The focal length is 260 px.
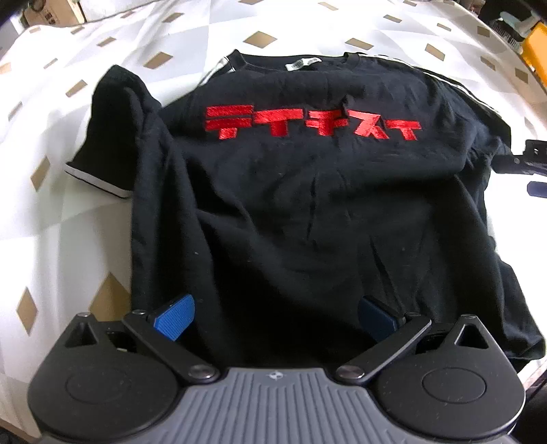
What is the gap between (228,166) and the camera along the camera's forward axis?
19.9cm

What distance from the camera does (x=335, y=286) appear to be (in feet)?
0.573

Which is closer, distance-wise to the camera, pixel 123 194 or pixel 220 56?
pixel 123 194

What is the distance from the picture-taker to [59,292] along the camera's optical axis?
0.176 meters

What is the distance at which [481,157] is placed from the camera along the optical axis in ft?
0.679

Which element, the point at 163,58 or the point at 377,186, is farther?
the point at 163,58

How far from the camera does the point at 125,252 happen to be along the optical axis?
0.590 feet

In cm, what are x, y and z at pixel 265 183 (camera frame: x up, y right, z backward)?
(4.0, -0.8, -19.6)

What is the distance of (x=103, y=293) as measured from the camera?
0.562ft

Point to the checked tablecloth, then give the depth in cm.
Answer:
[68,222], 19.4 cm

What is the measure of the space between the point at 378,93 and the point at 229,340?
271 mm

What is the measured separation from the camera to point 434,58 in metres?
0.319

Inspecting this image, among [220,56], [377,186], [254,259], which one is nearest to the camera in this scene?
[254,259]

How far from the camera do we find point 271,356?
160mm

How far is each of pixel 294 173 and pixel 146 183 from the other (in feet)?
0.371

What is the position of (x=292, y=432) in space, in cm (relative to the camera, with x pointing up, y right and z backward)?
(-4.0, 0.3, -4.1)

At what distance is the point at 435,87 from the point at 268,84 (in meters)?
0.226

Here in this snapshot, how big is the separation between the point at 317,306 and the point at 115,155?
0.202 m
